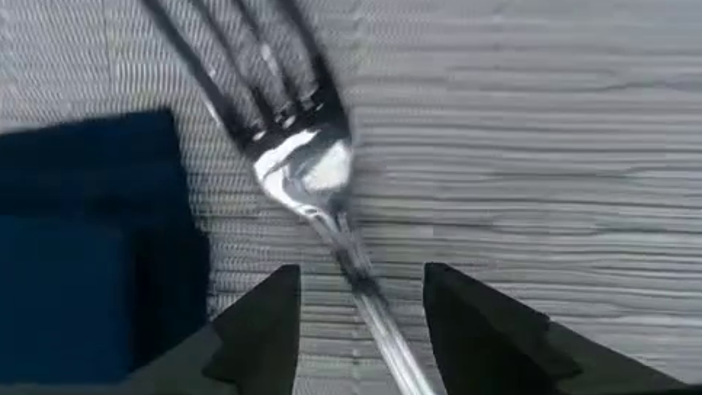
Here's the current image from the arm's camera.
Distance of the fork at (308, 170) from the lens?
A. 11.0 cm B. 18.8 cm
A
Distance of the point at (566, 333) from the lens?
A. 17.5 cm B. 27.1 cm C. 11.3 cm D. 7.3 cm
D
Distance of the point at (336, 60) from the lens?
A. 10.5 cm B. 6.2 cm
A
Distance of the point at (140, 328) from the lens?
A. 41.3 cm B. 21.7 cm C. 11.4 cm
C
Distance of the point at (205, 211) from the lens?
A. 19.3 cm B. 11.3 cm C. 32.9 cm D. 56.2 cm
B
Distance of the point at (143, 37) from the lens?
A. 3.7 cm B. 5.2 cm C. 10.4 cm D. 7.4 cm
C
